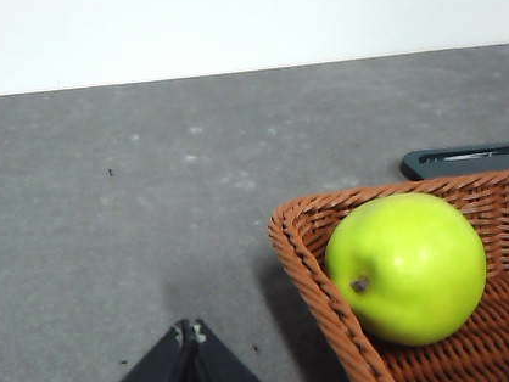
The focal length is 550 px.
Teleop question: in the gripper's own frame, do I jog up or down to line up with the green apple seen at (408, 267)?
Move down.

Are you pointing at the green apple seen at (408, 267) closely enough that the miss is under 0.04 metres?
No

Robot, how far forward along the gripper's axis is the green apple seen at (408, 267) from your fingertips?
12 centimetres from the fingertips.

